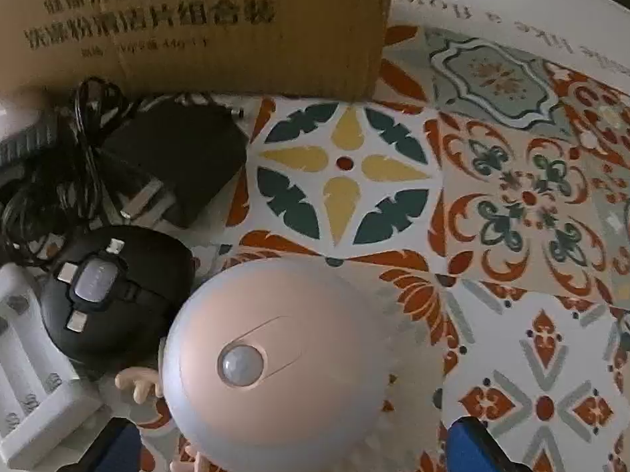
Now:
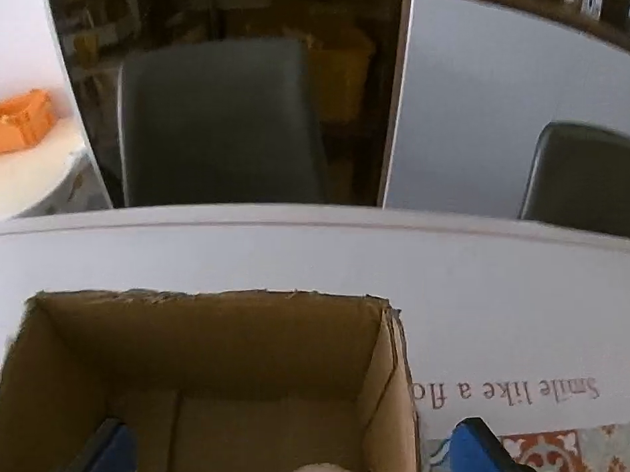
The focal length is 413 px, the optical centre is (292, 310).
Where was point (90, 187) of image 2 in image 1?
hidden
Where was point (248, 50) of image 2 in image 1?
out of view
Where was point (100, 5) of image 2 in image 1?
out of view
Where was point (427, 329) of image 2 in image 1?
out of view
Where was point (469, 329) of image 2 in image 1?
out of view
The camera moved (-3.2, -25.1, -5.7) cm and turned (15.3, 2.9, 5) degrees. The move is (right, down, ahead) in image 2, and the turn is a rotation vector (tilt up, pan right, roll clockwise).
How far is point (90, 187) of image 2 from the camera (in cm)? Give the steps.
Match in image 1: hidden, so can't triangulate
Depth ≈ 119.7 cm
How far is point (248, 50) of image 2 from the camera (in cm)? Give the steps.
Match in image 1: out of view, so can't triangulate
Depth ≈ 64.9 cm
